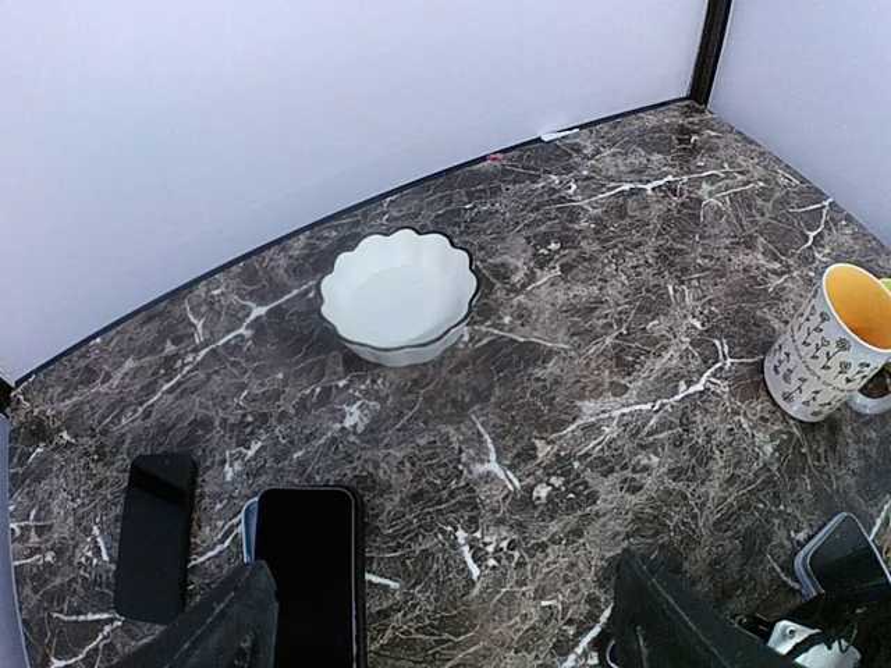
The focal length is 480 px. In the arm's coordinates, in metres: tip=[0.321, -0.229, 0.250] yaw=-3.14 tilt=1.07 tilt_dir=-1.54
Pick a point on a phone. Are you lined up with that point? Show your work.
Phone: pixel (159, 497)
Going straight down, the gripper lands at: (465, 628)
Offset right in the picture: about -0.253 m
Offset up in the picture: about 0.087 m
Picture right, in the arm's axes = (cos(yaw), sin(yaw)) = (cos(-3.14), sin(-3.14)) = (-1.000, -0.002)
Picture up, in the arm's axes = (-sin(yaw), cos(yaw)) = (0.002, -1.000)
Move = offset right * picture right + offset up * picture up = -0.253 * (-1.000, -0.002) + 0.087 * (0.002, -1.000) = (0.253, -0.086) m
New position = tip + move = (0.321, -0.229) + (0.253, -0.086) = (0.574, -0.315) m
Distance to move = sqrt(0.253^2 + (-0.086)^2) = 0.267 m
Lined up (within 0.02 m)? 0.267 >= 0.02, so no
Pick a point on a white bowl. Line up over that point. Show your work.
White bowl: pixel (397, 292)
Going straight down, the gripper lands at: (465, 628)
Offset right in the picture: about -0.052 m
Offset up in the picture: about 0.289 m
Picture right, in the arm's axes = (cos(yaw), sin(yaw)) = (cos(-3.14), sin(-3.14)) = (-1.000, -0.002)
Picture up, in the arm's axes = (-sin(yaw), cos(yaw)) = (0.002, -1.000)
Move = offset right * picture right + offset up * picture up = -0.052 * (-1.000, -0.002) + 0.289 * (0.002, -1.000) = (0.053, -0.289) m
New position = tip + move = (0.321, -0.229) + (0.053, -0.289) = (0.374, -0.518) m
Distance to move = sqrt(0.053^2 + (-0.289)^2) = 0.294 m
Lined up before moving (within 0.02 m)? 0.294 >= 0.02, so no
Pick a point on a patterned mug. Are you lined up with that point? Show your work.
Patterned mug: pixel (833, 347)
Going straight down, the gripper lands at: (465, 628)
Offset right in the picture: about 0.283 m
Offset up in the picture: about 0.140 m
Picture right, in the arm's axes = (cos(yaw), sin(yaw)) = (cos(-3.14), sin(-3.14)) = (-1.000, -0.002)
Picture up, in the arm's axes = (-sin(yaw), cos(yaw)) = (0.002, -1.000)
Move = offset right * picture right + offset up * picture up = 0.283 * (-1.000, -0.002) + 0.140 * (0.002, -1.000) = (-0.283, -0.141) m
New position = tip + move = (0.321, -0.229) + (-0.283, -0.141) = (0.038, -0.370) m
Distance to move = sqrt((-0.283)^2 + (-0.141)^2) = 0.316 m
Lined up (within 0.02 m)? 0.316 >= 0.02, so no
